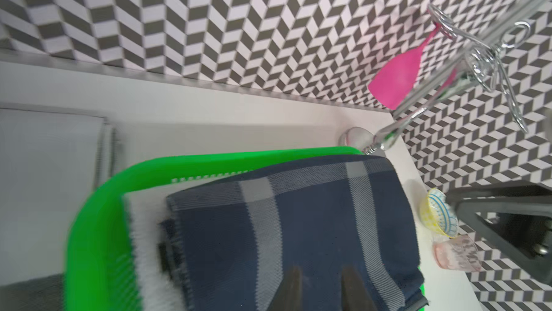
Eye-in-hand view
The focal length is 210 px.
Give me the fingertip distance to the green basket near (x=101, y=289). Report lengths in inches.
6

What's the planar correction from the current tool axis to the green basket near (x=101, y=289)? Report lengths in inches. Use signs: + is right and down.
-5, 2

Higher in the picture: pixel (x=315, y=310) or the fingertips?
the fingertips

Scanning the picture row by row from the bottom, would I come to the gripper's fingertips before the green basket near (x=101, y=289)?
no

